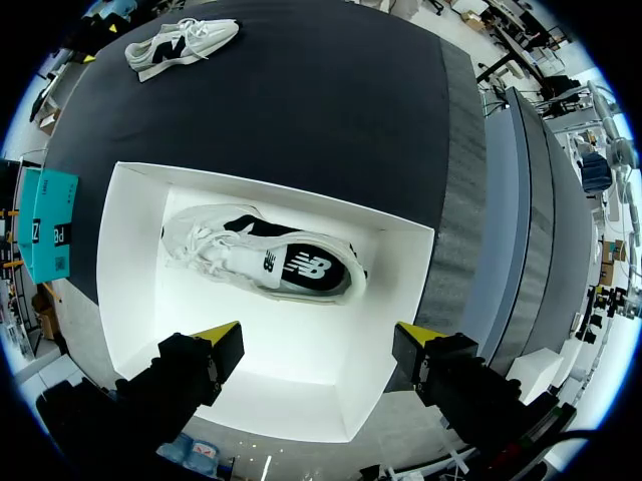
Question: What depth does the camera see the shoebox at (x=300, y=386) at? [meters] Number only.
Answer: 0.32

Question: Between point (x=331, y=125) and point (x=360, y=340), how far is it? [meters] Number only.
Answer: 0.35

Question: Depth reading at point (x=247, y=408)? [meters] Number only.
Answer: 0.24

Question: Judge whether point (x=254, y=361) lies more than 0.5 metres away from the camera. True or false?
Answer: false

